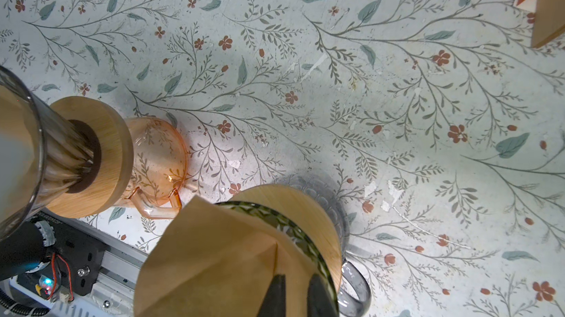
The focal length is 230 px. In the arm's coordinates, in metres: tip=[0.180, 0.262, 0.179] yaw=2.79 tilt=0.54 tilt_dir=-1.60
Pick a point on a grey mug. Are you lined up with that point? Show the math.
Grey mug: pixel (321, 185)
Spot straight below the gripper: (323, 209)
Error right in the image ≈ -0.002 m
Error up in the image ≈ 0.026 m
Image right, in the arm's axes = (cos(yaw), sin(yaw)) = (cos(2.79), sin(2.79)) = (-0.939, 0.344)
Image up, in the arm's axes = (-sin(yaw), cos(yaw)) = (-0.344, -0.939)
Move = error right × image right + error up × image up = -0.002 × (-0.939, 0.344) + 0.026 × (-0.344, -0.939) = (-0.007, -0.025) m
Goal = tip + move = (0.180, 0.262) + (-0.007, -0.025) = (0.173, 0.237) m
Length of the move = √((-0.007)² + (-0.025)²) = 0.026 m
Lined up (within 0.02 m)? 0.026 ≥ 0.02, so no
